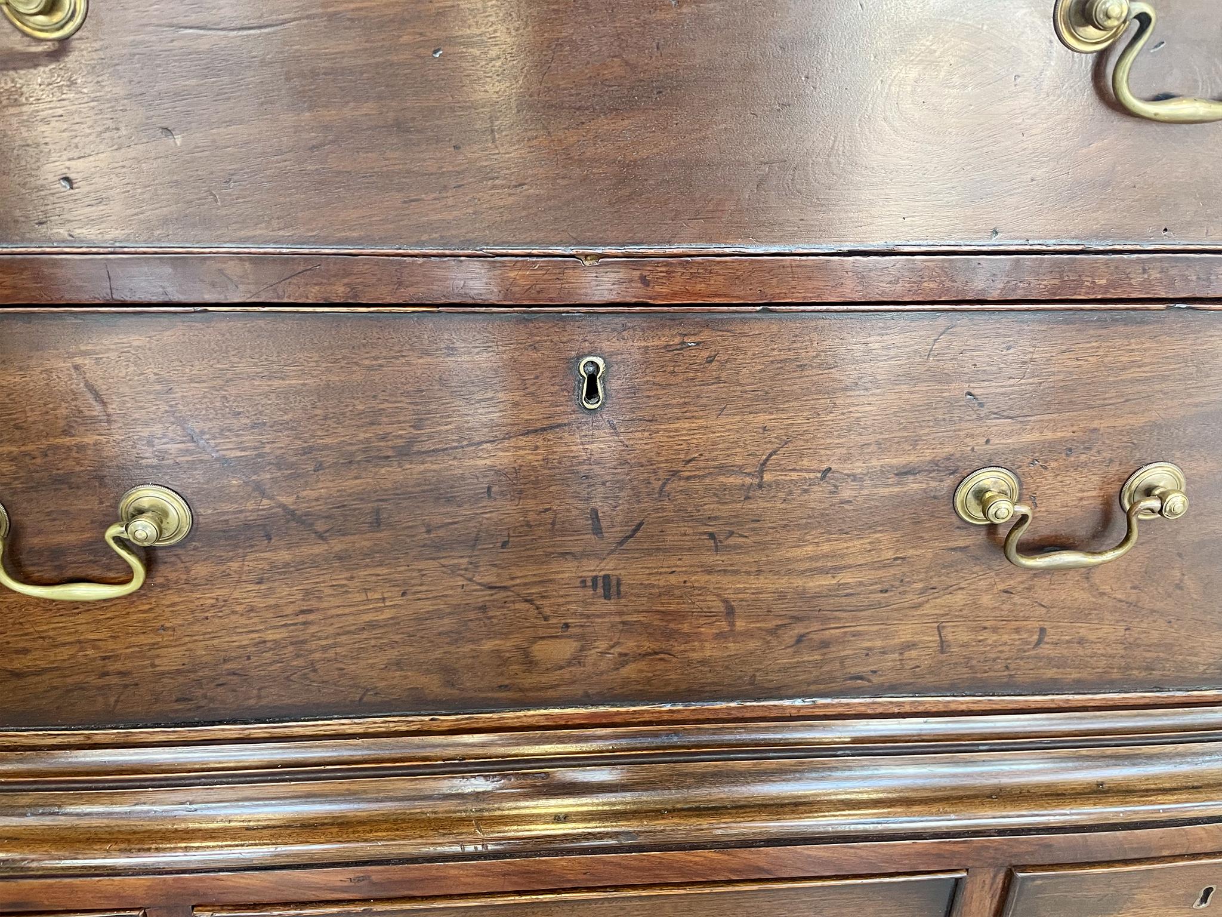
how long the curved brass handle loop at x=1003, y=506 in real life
I'd guess 0.118 metres.
